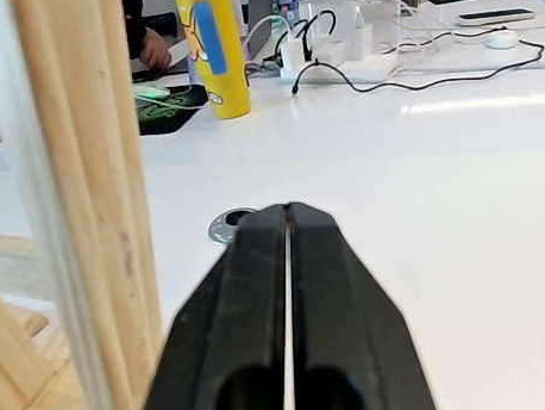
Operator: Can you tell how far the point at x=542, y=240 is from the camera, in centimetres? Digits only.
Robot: 25.4
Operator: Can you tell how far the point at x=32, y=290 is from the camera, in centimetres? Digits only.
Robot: 13.2
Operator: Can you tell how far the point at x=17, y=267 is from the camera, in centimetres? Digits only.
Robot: 13.2
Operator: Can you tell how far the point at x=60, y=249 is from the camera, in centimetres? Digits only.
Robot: 10.7
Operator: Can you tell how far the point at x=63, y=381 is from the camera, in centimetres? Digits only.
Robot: 21.5
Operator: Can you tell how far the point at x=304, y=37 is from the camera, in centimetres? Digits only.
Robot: 64.9
